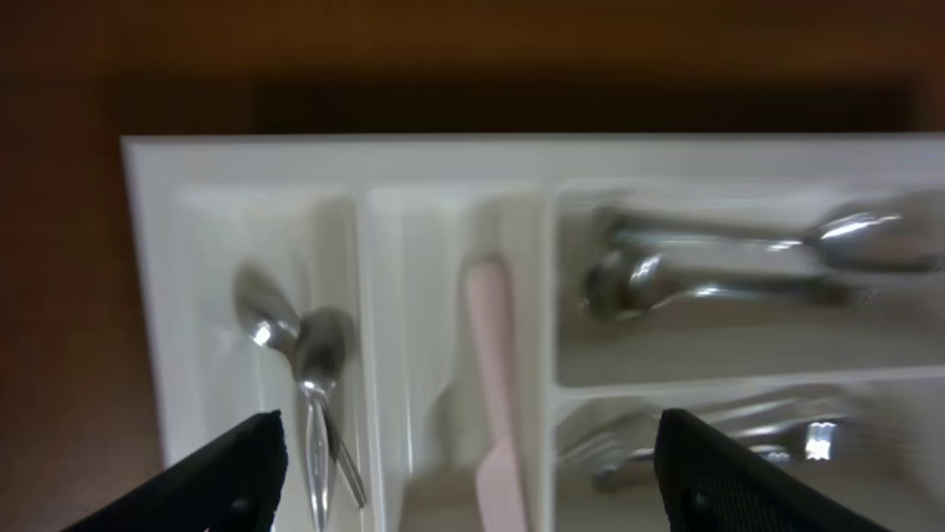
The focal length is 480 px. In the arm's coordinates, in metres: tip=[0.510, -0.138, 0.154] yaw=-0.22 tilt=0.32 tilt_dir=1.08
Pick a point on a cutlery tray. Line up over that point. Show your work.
Cutlery tray: at (362, 216)
Going straight down, the gripper lands at: (445, 283)
Error right in the picture: about -0.038 m
Error up in the picture: about 0.039 m
Picture right, in the arm's axes = (cos(yaw), sin(yaw)) = (cos(-0.22), sin(-0.22)) = (0.976, -0.218)
Picture up, in the arm's axes = (-sin(yaw), cos(yaw)) = (0.218, 0.976)
Move = error right * picture right + error up * picture up = -0.038 * (0.976, -0.218) + 0.039 * (0.218, 0.976) = (-0.029, 0.046) m
Target = tip + move = (0.510, -0.138) + (-0.029, 0.046) = (0.481, -0.092) m
Distance to move = sqrt((-0.029)^2 + 0.046^2) = 0.054 m
Lined up to begin with (within 0.02 m)? 0.054 >= 0.02, so no
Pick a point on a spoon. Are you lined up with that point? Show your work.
Spoon: at (631, 285)
Going straight down, the gripper lands at: (445, 283)
Error right in the picture: about 0.098 m
Error up in the picture: about 0.001 m
Picture right, in the arm's axes = (cos(yaw), sin(yaw)) = (cos(-0.22), sin(-0.22)) = (0.976, -0.218)
Picture up, in the arm's axes = (-sin(yaw), cos(yaw)) = (0.218, 0.976)
Move = error right * picture right + error up * picture up = 0.098 * (0.976, -0.218) + 0.001 * (0.218, 0.976) = (0.096, -0.020) m
Target = tip + move = (0.510, -0.138) + (0.096, -0.020) = (0.606, -0.158) m
Distance to move = sqrt(0.096^2 + (-0.020)^2) = 0.098 m
Lined up (within 0.02 m)? 0.098 >= 0.02, so no
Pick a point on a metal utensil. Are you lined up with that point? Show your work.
Metal utensil: at (864, 243)
Going straight down, the gripper lands at: (445, 283)
Error right in the picture: about 0.235 m
Error up in the picture: about 0.024 m
Picture right, in the arm's axes = (cos(yaw), sin(yaw)) = (cos(-0.22), sin(-0.22)) = (0.976, -0.218)
Picture up, in the arm's axes = (-sin(yaw), cos(yaw)) = (0.218, 0.976)
Move = error right * picture right + error up * picture up = 0.235 * (0.976, -0.218) + 0.024 * (0.218, 0.976) = (0.235, -0.028) m
Target = tip + move = (0.510, -0.138) + (0.235, -0.028) = (0.745, -0.166) m
Distance to move = sqrt(0.235^2 + (-0.028)^2) = 0.237 m
Lined up (within 0.02 m)? 0.237 >= 0.02, so no
